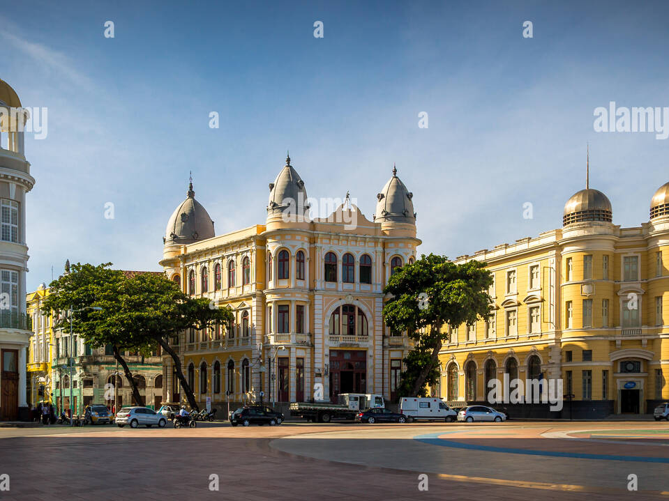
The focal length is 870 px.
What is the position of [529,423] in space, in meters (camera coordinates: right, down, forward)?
(13.03, 11.55, 58.36)

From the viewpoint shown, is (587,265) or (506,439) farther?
(587,265)

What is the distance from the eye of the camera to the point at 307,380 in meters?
71.3

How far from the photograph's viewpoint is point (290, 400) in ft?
230

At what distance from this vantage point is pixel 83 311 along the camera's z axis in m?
66.8

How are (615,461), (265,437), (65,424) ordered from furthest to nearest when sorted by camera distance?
(65,424)
(265,437)
(615,461)

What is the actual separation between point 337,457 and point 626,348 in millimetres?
53879

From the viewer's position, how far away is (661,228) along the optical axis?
72.6 m

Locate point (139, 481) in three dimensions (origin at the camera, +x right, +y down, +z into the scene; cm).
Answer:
(-409, 485, 1823)

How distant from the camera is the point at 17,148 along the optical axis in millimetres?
54862

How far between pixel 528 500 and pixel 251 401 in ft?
188

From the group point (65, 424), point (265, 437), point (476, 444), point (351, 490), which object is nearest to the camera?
point (351, 490)

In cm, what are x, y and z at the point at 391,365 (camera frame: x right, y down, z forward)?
(494, 995, 7530)

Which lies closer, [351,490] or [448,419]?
[351,490]

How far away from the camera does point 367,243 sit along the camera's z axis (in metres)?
75.1

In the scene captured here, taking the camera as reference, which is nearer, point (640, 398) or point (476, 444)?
point (476, 444)

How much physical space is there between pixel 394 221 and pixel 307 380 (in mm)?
17479

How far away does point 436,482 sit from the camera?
18.1 m

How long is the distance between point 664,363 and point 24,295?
49722 mm

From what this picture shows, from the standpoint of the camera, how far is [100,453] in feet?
89.2

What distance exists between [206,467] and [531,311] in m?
62.2

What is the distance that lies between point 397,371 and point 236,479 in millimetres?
57607

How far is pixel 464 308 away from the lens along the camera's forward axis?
66530 millimetres
